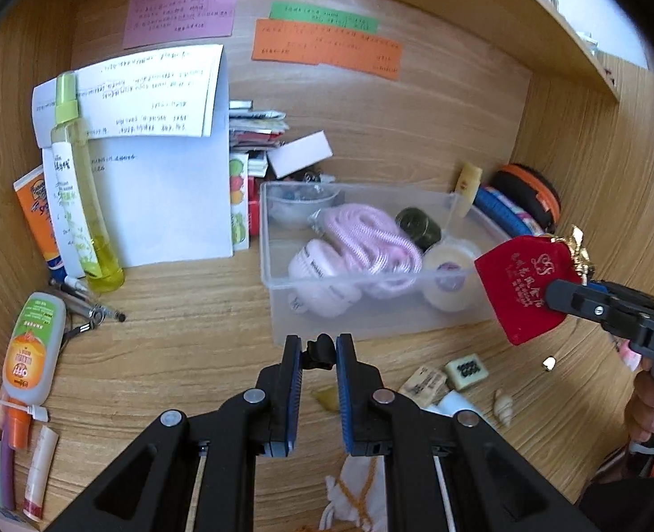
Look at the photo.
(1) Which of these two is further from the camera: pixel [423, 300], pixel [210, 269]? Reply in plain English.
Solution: Between pixel [423, 300] and pixel [210, 269], the object deeper in the scene is pixel [210, 269].
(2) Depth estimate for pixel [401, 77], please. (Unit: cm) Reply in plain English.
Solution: From where the picture was taken, pixel [401, 77] is about 33.0 cm away.
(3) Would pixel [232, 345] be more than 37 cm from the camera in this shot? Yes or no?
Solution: No
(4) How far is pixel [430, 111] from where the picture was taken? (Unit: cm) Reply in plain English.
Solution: The distance from the camera to pixel [430, 111] is 37.6 cm.
